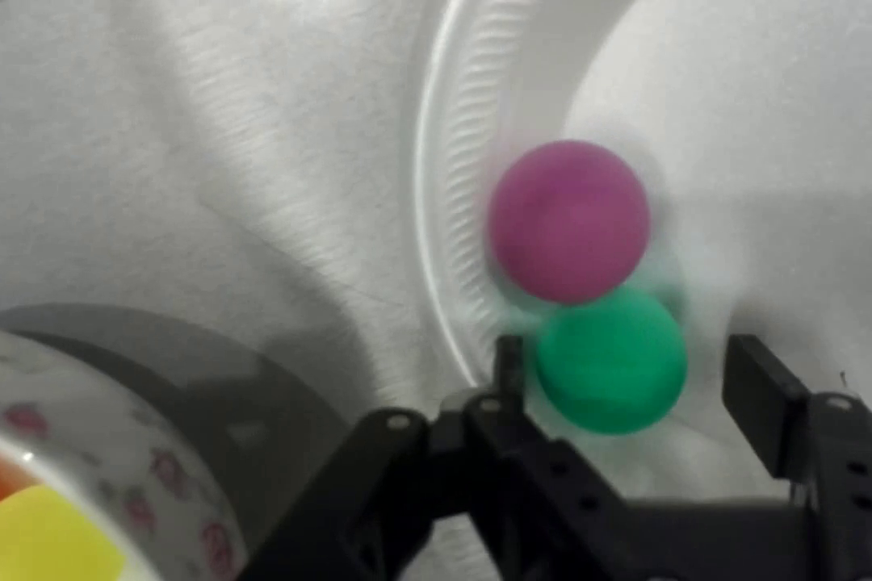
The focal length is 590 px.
Not the length, the width: how wide is the green ball at (611, 379) in centimetres? A rough figure will do. 4 cm.
From the camera's point of view, which is nearer: the pink-purple ball at (568, 221) or the white plate at (457, 201)? The pink-purple ball.
